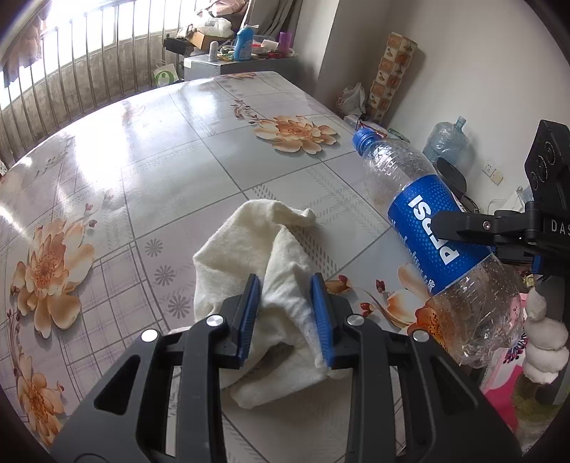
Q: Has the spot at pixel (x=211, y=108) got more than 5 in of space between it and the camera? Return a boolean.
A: true
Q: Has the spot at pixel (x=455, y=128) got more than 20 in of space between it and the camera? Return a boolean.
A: true
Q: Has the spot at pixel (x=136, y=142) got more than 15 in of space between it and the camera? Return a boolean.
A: false
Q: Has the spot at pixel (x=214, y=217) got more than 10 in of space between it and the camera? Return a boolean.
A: false
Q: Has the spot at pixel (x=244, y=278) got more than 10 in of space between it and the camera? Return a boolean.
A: false
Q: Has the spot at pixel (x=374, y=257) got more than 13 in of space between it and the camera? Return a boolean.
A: false
